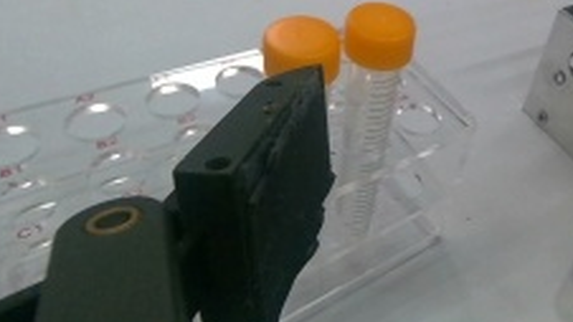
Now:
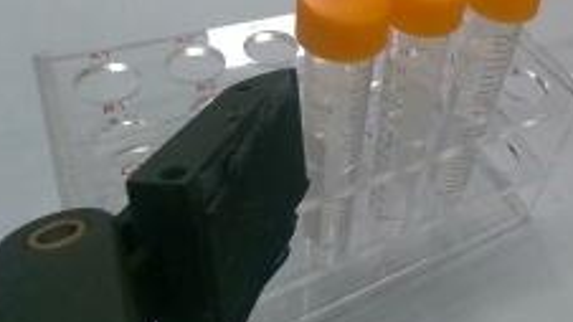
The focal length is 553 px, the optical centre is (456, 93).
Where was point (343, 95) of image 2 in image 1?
hidden
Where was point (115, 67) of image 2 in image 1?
[13, 130]
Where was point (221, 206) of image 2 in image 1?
on the gripper
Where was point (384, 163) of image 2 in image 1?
hidden
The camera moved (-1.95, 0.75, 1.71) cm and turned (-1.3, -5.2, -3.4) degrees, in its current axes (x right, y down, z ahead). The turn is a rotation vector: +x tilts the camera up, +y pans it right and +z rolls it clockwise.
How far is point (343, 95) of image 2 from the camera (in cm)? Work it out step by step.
Match in image 1: hidden, so can't triangulate
Estimated depth ~ 13.1 cm
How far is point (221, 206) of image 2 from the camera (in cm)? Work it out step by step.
Match in image 1: it moves with the camera, so can't triangulate
Estimated depth ~ 6.7 cm
